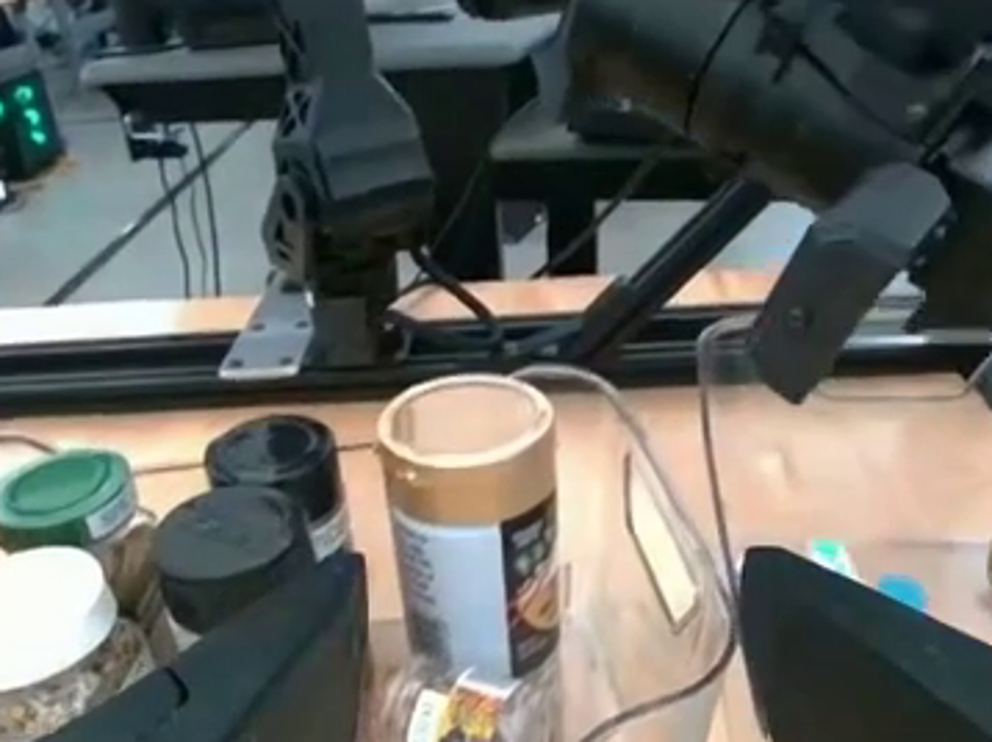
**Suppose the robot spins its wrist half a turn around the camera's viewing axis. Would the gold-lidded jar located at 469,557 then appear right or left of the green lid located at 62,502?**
left

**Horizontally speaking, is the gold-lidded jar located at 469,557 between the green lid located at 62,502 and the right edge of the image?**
yes

